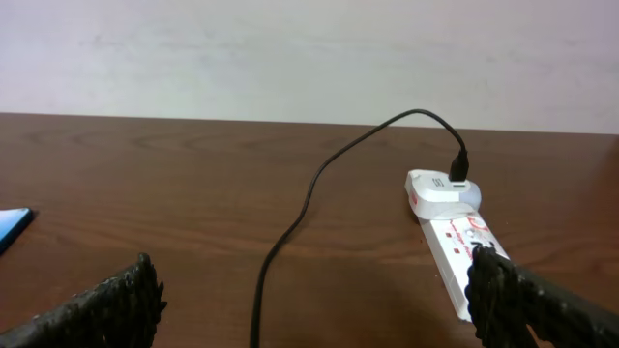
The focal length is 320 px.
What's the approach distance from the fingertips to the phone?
9 inches
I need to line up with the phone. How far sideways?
13 inches left
